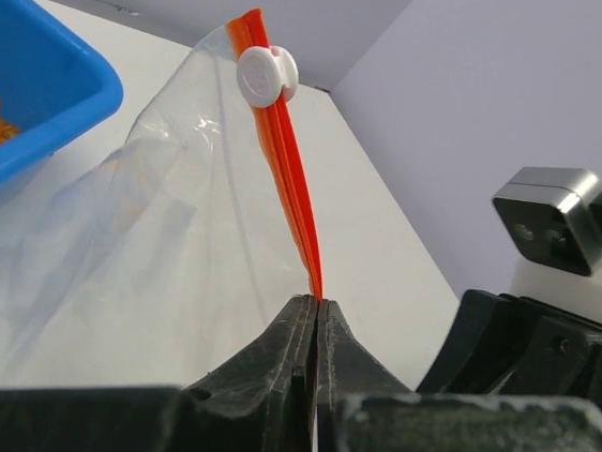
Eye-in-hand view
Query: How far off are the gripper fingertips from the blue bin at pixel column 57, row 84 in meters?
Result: 0.325
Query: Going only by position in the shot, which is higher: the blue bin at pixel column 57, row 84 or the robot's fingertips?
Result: the blue bin at pixel column 57, row 84
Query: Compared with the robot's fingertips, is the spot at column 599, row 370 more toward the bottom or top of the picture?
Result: bottom
